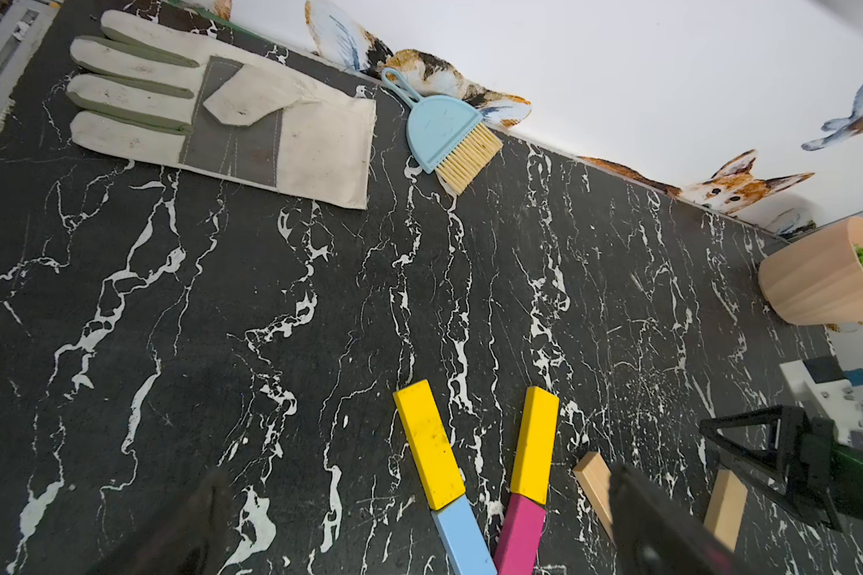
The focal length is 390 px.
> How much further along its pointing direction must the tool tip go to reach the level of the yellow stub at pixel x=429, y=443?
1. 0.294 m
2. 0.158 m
2.
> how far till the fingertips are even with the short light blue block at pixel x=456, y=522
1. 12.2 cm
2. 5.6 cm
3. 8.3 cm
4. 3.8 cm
1.
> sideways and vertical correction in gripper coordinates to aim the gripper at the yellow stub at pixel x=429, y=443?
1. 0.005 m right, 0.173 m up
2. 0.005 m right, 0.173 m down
2.
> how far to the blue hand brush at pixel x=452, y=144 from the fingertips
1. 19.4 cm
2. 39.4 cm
2.
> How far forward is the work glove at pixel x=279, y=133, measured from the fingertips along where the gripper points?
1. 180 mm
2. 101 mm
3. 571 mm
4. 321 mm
4.
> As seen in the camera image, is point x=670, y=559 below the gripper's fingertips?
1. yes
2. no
1.
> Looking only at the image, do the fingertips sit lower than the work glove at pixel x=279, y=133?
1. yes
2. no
1.
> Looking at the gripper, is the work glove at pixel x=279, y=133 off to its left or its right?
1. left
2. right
1.
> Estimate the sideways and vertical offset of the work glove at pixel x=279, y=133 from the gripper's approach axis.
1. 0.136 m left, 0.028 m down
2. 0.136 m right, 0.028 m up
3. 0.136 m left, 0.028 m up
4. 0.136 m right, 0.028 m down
3.
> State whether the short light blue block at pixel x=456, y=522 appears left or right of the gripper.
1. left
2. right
2.
